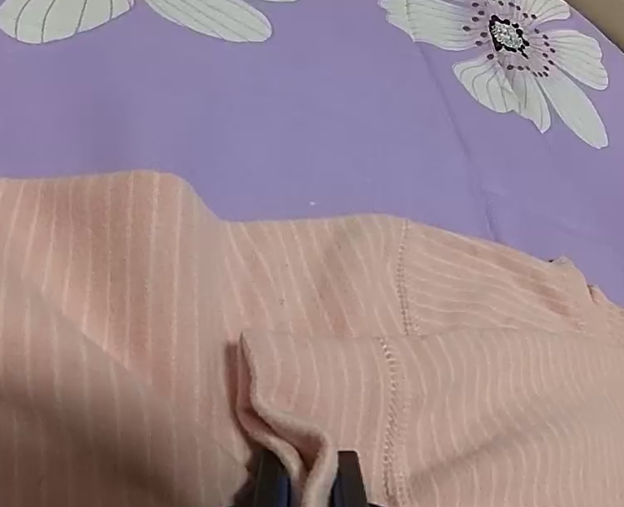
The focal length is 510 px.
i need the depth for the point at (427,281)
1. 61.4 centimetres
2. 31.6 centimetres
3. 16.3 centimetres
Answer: 3. 16.3 centimetres
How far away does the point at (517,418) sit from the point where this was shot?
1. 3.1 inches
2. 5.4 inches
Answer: 2. 5.4 inches
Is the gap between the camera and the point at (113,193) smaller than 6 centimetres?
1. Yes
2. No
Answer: 2. No
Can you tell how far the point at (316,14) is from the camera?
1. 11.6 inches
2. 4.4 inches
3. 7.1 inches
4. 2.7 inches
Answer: 1. 11.6 inches
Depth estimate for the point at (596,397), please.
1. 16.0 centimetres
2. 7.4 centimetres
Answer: 1. 16.0 centimetres
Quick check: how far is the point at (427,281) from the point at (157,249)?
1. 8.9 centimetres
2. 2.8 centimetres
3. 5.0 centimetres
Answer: 1. 8.9 centimetres
